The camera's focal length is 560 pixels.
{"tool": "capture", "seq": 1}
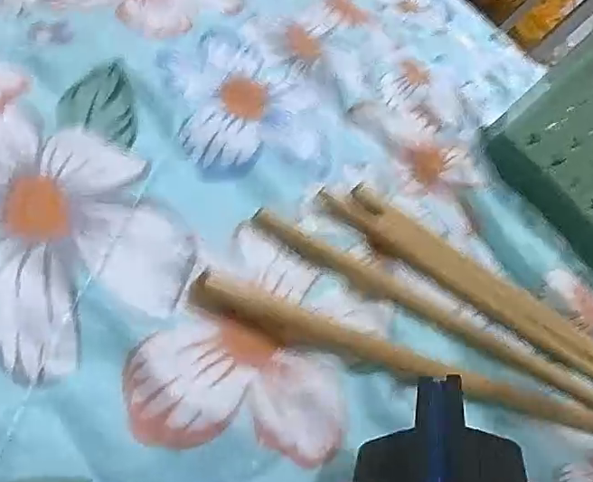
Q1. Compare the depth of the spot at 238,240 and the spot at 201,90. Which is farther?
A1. The spot at 201,90 is further.

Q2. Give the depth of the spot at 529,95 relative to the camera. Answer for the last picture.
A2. Estimated at 298 millimeters.

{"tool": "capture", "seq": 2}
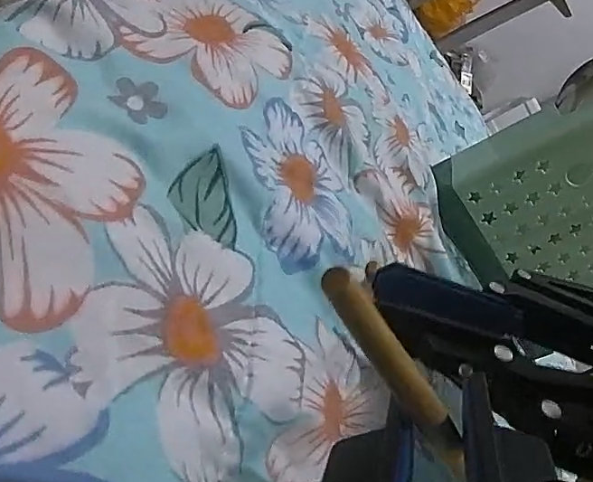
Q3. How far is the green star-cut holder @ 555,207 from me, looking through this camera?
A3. Its depth is about 330 millimeters.

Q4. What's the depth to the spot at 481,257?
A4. It's roughly 361 millimeters from the lens.

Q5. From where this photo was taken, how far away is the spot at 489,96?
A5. It's 2418 millimeters away.

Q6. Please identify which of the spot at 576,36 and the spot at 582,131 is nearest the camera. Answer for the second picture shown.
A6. The spot at 582,131 is closer to the camera.

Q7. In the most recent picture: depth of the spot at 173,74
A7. I'd say 165 millimeters.

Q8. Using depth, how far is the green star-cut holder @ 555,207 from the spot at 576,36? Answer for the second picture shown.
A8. approx 2316 millimeters

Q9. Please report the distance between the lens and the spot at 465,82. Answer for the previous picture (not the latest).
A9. That's 335 millimeters.

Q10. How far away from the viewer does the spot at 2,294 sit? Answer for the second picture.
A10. Roughly 96 millimeters.

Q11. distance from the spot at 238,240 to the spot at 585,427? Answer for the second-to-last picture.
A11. It's about 142 millimeters.

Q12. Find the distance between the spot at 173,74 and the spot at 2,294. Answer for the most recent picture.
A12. It's about 93 millimeters.

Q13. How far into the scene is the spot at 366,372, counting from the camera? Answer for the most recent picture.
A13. Roughly 188 millimeters.

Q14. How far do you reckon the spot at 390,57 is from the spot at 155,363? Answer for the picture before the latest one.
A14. It comes to 200 millimeters.

